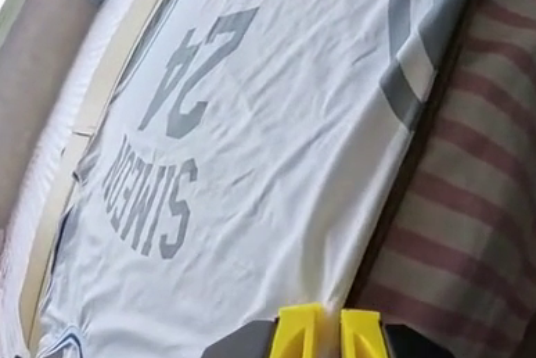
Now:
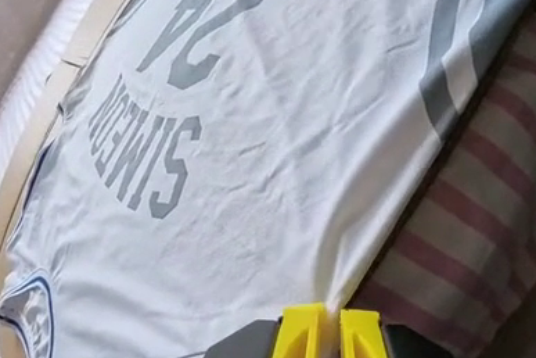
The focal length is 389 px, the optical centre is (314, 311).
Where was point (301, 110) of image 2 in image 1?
[283, 134]
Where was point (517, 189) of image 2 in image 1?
[503, 168]
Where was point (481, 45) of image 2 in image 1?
[431, 32]
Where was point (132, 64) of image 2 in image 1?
[134, 124]
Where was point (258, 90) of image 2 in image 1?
[245, 125]
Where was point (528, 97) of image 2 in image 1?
[496, 77]
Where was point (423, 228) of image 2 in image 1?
[414, 222]
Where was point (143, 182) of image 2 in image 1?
[152, 228]
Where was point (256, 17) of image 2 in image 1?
[236, 59]
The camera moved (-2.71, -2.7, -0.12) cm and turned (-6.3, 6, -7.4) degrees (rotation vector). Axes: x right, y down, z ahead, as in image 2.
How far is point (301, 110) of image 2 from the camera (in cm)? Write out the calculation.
Match in image 1: (283, 134)
Lens distortion: too large to triangulate
Estimated depth ≈ 29.9 cm
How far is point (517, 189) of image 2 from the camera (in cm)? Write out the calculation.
Match in image 1: (503, 168)
Lens distortion: too large to triangulate
Estimated depth ≈ 28.1 cm
